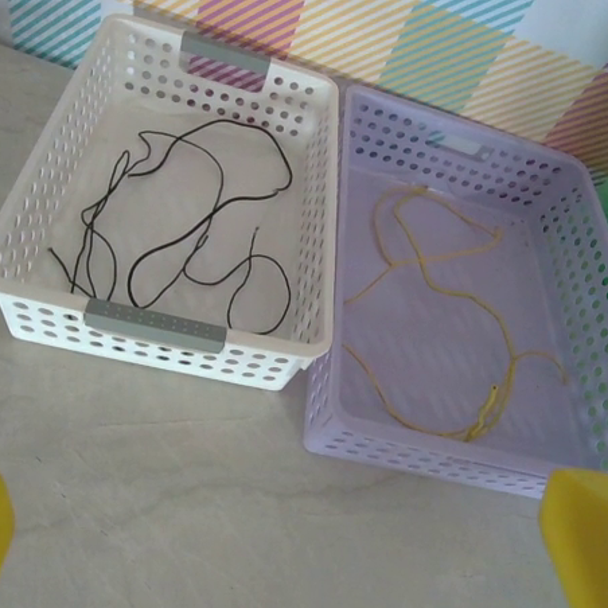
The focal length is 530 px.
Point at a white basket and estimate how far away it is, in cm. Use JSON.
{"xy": [133, 84], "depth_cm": 49.2}
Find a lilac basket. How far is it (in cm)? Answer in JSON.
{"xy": [552, 277], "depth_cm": 51.1}
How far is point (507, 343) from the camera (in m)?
0.464
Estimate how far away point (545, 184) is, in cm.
53.7
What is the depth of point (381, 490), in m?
0.363
